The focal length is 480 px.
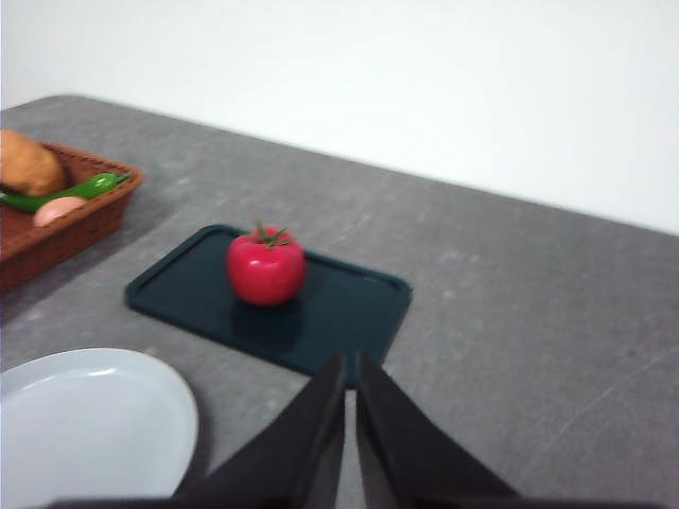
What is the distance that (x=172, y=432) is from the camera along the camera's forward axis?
35.9 centimetres

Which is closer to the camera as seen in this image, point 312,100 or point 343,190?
point 343,190

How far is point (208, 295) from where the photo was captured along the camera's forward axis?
19.40 inches

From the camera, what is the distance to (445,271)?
568mm

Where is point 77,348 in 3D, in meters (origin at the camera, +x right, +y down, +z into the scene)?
(-0.239, 0.085, 0.427)

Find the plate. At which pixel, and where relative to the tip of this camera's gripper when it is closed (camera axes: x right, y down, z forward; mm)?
(86,425), offset (-197, 100, 237)

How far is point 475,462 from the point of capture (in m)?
0.075

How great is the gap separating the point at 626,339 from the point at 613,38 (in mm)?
378

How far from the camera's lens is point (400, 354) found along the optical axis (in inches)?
17.82

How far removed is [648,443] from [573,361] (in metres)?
0.094

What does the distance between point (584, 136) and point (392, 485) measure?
2.318 feet

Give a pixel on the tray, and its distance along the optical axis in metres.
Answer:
(340,308), 0.494 metres

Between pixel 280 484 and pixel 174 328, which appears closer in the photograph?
pixel 280 484

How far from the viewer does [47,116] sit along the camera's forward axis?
0.850 m

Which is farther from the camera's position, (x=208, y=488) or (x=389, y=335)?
(x=389, y=335)

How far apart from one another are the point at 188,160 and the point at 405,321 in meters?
0.459

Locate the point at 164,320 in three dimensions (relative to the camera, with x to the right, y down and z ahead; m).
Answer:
(-0.175, 0.065, 0.460)

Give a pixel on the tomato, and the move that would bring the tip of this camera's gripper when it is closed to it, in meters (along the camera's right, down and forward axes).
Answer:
(266,266), offset (-0.077, -0.017, 0.322)

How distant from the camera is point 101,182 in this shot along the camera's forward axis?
1.807 ft

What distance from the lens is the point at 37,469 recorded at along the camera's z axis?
1.079ft
